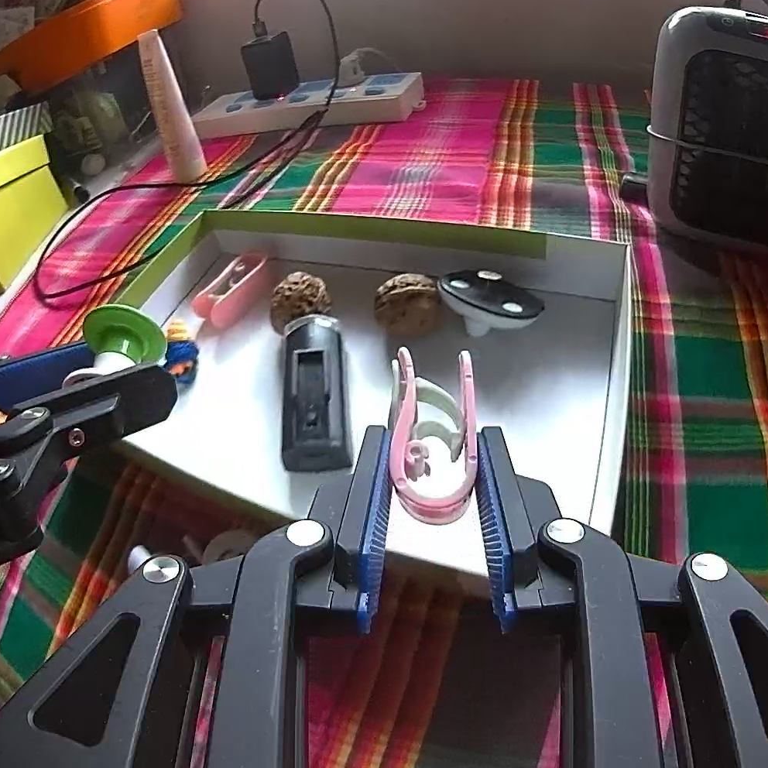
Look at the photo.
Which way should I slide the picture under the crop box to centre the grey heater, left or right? Left.
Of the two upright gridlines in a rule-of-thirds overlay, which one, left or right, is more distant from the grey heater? Left.
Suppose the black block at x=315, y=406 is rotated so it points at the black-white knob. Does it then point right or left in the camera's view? Right.
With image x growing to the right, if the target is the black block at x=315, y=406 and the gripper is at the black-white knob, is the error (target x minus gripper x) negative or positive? Negative.
